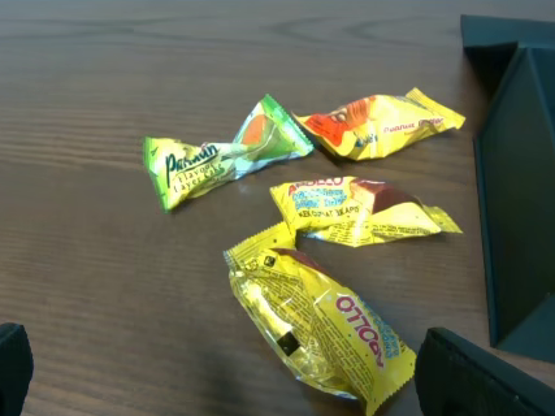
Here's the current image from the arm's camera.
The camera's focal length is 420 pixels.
[request] Which of the two, the yellow packet at 342,350 or the green packet at 189,168, is further from the camera?
A) the yellow packet
B) the green packet
[reply] B) the green packet
[request] Teleop here, how wide is the yellow packet at 342,350 so I can set the jaws?
A) 97 millimetres
B) 191 millimetres
C) 49 millimetres
[reply] C) 49 millimetres
[request] In the real world, how long is the yellow packet at 342,350?
A) 13 millimetres
B) 105 millimetres
C) 52 millimetres
D) 25 millimetres
[reply] B) 105 millimetres
[request] How far away does the Apollo packet at 351,211 sit from the point where this was shot?
A) 541 millimetres
B) 265 millimetres
C) 2254 millimetres
D) 1104 millimetres
[reply] B) 265 millimetres
[request] Next, the distance between the green packet at 189,168 and the yellow packet at 342,350.
A) 154 millimetres
B) 253 millimetres
[reply] A) 154 millimetres
